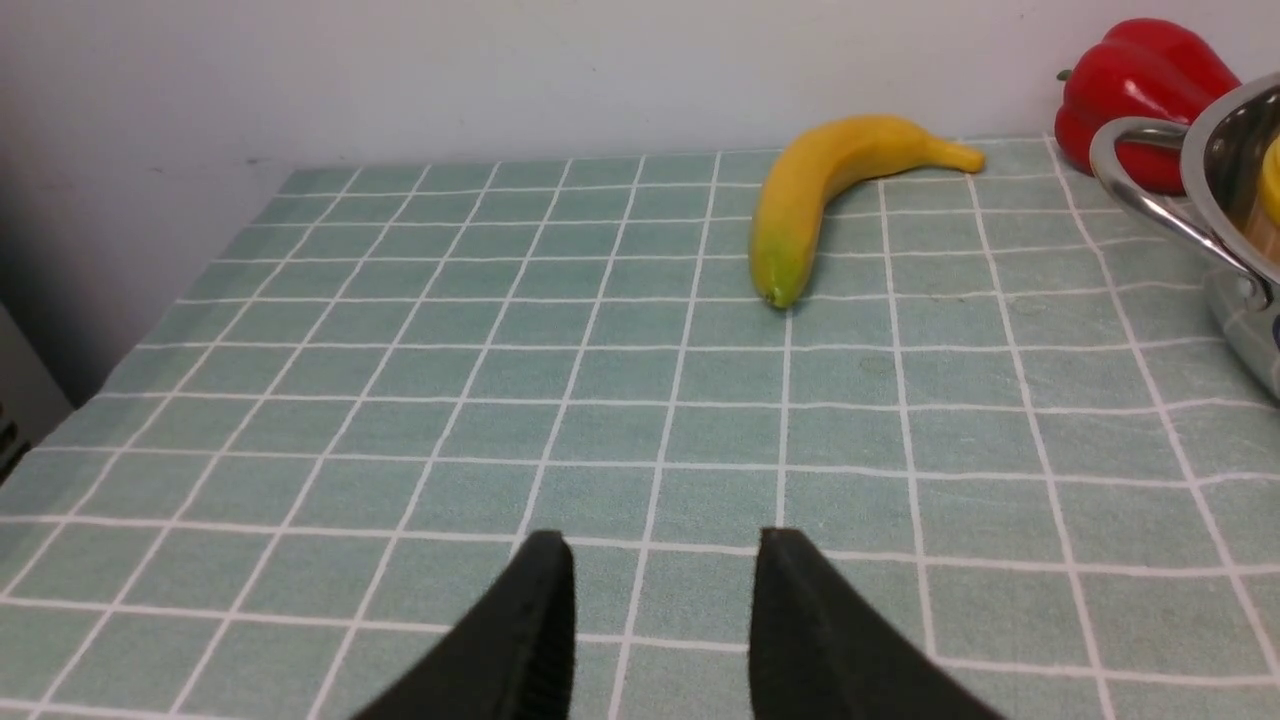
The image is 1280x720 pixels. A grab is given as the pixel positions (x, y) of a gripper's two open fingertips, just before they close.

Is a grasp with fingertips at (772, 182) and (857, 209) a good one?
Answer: Yes

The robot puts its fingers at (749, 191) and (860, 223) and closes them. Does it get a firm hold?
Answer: Yes

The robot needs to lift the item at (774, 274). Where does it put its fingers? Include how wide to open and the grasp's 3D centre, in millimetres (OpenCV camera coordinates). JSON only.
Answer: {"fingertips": [[755, 183], [861, 227]], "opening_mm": 74, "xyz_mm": [85, -88, 473]}

